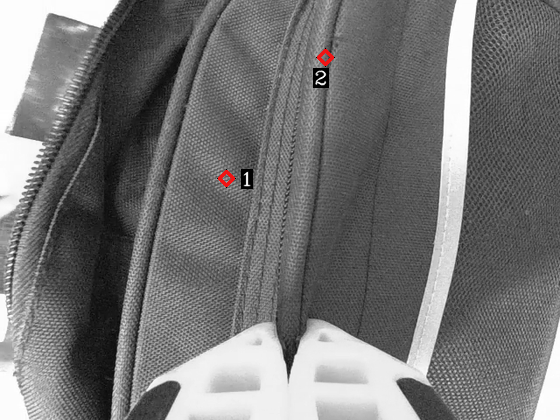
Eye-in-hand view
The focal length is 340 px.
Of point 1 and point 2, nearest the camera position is point 2.
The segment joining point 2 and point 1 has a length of 4.8 cm.
